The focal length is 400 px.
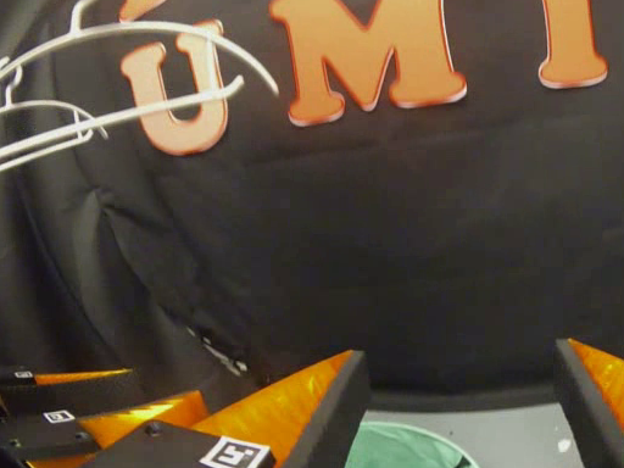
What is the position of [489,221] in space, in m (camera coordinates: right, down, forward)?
(0.394, -0.028, 0.816)

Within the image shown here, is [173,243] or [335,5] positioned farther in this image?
[173,243]

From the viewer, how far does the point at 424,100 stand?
72.0 cm

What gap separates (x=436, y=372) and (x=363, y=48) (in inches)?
41.75

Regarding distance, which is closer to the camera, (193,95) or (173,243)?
(193,95)

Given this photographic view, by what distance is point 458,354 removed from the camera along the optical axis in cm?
107.1

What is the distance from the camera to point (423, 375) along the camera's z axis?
3.824 ft

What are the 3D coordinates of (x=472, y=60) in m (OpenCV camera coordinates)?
(0.297, -0.390, 0.656)

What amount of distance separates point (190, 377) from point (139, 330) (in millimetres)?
260

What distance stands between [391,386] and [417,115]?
1.001m

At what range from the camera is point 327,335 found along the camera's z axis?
115.0cm

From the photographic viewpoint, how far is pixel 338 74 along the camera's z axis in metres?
0.734

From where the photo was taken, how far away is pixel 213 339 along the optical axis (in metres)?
1.287

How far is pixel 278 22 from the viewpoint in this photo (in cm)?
70.6

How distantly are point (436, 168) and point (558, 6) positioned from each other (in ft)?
1.581

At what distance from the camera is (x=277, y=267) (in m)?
1.038

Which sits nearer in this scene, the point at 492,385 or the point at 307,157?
the point at 307,157

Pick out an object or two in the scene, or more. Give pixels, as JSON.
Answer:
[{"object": "hanger", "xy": [68, 94]}]
